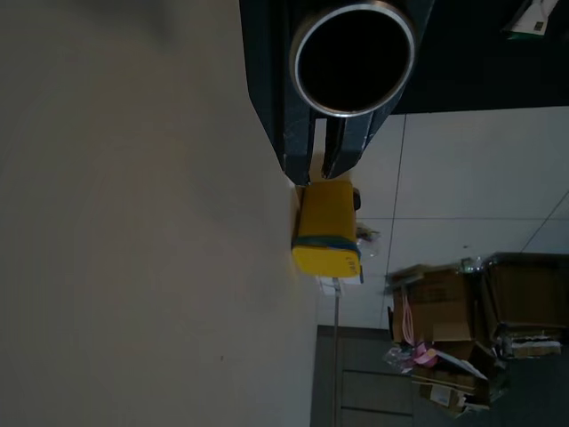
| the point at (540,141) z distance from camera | 94.2 cm |
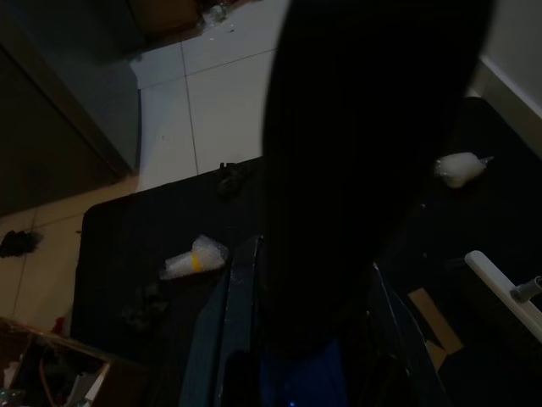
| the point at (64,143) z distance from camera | 85.9 cm |
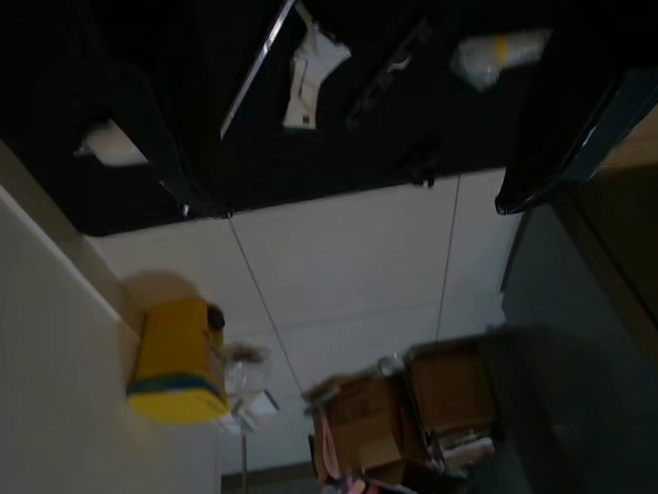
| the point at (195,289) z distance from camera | 119.6 cm |
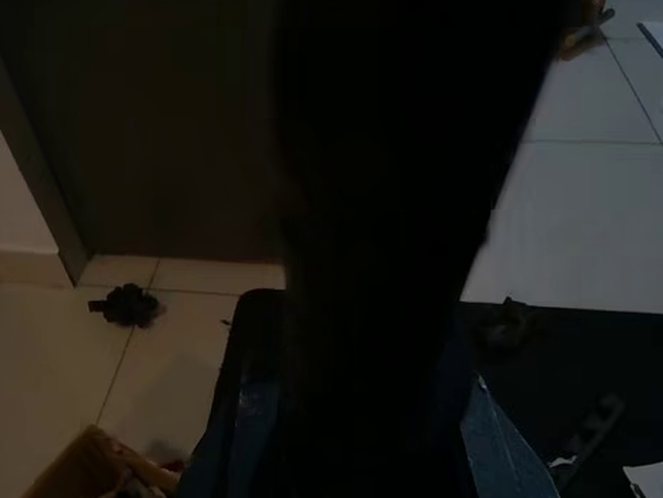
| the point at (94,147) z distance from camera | 89.8 cm |
